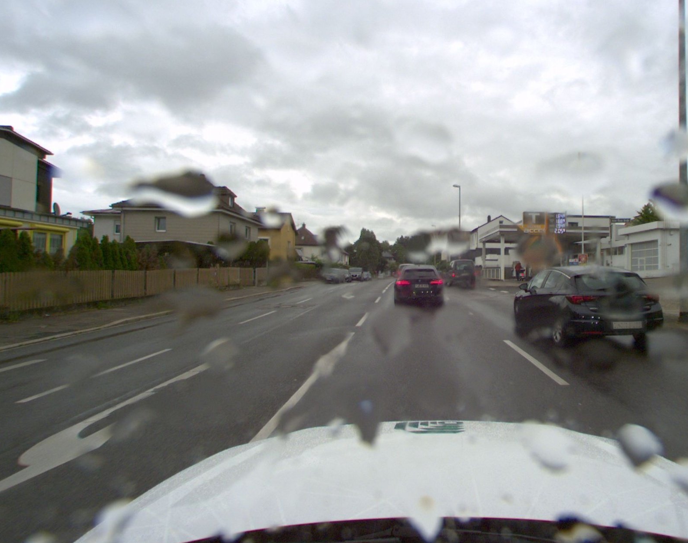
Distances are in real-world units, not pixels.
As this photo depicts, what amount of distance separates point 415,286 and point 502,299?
4.15 metres

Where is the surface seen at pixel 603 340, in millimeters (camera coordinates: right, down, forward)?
(4067, 1072, 5982)

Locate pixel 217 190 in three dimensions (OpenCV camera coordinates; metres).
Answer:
(-11.55, -7.72, 43.09)

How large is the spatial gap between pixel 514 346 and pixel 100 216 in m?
45.2

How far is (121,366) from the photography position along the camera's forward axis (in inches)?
292

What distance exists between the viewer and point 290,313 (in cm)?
1427

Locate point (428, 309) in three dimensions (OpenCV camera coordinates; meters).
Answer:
(2.92, 1.27, 14.00)

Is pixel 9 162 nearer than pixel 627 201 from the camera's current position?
No

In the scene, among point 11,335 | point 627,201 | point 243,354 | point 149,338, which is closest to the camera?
point 243,354

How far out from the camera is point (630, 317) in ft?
19.3

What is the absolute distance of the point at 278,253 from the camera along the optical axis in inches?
2320

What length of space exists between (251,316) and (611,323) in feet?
34.3

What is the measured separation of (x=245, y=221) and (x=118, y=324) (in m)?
32.7

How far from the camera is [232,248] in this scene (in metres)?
32.1

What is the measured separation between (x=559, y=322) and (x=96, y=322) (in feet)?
38.6

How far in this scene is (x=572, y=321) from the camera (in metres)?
6.21

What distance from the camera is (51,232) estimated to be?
77.8 feet

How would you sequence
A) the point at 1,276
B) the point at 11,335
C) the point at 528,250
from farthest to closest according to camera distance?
the point at 528,250 → the point at 1,276 → the point at 11,335

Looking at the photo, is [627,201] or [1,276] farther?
[1,276]

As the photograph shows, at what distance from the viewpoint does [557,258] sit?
5085 centimetres

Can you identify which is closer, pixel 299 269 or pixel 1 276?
pixel 1 276

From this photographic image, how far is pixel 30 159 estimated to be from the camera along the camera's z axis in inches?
996

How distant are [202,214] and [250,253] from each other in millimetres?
9026
